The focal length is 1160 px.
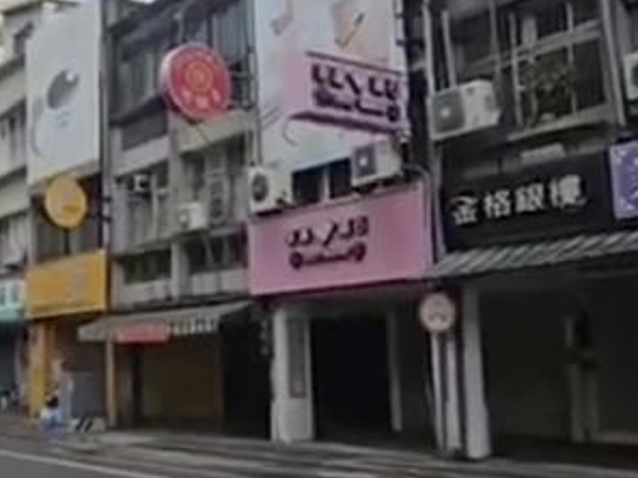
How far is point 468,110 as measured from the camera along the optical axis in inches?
831

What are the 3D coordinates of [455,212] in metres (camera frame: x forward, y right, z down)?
(21.87, 2.30, -0.47)

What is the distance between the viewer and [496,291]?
23.9 m

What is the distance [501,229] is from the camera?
21.0 metres

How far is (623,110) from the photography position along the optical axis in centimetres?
1898

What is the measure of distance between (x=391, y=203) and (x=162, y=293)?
32.3ft

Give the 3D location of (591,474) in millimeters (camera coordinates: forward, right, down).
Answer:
(18331, 3828, 3470)

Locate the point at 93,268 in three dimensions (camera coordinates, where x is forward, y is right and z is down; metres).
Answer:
(33.33, -6.53, 0.85)

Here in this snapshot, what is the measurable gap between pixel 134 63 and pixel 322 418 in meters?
11.4

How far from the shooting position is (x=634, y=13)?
19405 mm

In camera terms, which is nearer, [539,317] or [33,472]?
[33,472]

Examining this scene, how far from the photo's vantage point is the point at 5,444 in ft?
84.3

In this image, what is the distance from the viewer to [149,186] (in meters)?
31.8

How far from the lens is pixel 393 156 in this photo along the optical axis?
22.8 metres

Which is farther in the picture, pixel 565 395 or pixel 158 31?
pixel 158 31

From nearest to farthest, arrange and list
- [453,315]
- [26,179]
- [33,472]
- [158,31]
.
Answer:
[33,472] < [453,315] < [158,31] < [26,179]

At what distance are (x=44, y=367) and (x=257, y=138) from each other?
1443cm

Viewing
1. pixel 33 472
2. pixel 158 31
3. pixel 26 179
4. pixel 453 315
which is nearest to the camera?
pixel 33 472

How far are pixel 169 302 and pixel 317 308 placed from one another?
472 cm

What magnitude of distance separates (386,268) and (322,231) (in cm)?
213

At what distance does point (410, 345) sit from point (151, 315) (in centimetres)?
671

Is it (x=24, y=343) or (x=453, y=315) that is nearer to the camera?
(x=453, y=315)

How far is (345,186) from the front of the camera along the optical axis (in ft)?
81.0
